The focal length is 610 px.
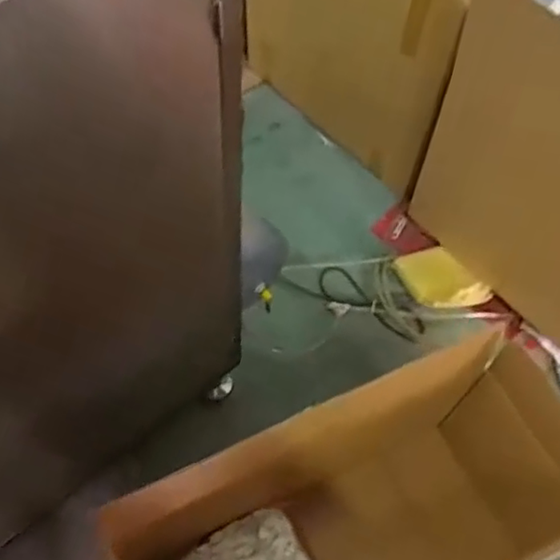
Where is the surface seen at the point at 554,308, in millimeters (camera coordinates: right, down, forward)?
(613, 72, 1385)

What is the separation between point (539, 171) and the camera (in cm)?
121.9

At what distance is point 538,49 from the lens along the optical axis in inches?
42.71

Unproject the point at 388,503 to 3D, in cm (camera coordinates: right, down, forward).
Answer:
(21.3, 44.1, 114.3)

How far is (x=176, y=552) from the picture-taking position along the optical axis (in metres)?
1.028

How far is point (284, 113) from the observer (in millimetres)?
1702

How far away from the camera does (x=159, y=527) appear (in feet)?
2.829

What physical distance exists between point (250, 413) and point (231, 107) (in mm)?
892

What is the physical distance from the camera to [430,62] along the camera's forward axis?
1351 millimetres

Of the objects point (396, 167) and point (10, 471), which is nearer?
point (10, 471)

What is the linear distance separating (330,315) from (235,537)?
0.567 m

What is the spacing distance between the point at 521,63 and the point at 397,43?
359mm

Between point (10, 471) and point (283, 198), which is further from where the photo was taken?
point (283, 198)

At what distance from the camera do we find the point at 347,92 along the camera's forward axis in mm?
1697

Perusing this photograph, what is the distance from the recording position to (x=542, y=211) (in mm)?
1266

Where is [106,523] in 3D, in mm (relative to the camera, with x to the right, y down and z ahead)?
(-244, 343, 804)

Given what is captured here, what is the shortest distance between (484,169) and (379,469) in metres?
0.651

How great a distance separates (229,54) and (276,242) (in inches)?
30.30

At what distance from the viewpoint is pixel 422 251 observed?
1503 mm

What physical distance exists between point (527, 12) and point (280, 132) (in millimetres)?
753
